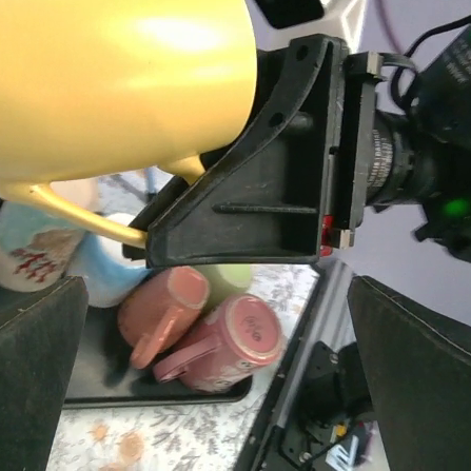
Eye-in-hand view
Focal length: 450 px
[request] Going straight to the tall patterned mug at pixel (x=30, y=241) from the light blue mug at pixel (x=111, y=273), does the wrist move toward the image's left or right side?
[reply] left
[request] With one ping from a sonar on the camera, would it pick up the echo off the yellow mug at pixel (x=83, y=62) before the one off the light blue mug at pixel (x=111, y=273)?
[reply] yes
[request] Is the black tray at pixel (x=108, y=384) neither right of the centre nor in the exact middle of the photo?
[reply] yes
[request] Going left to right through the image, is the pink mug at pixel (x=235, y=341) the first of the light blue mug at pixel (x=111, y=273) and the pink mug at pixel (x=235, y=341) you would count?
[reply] no
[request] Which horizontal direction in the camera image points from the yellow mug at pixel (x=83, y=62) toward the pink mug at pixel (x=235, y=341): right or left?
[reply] right
